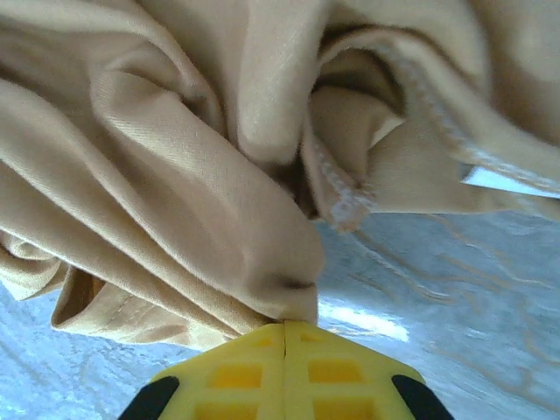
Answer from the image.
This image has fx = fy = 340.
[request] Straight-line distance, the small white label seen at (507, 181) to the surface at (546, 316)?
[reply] 0.047 m
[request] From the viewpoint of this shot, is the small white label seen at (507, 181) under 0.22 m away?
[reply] yes
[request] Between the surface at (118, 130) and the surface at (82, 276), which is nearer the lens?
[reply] the surface at (118, 130)
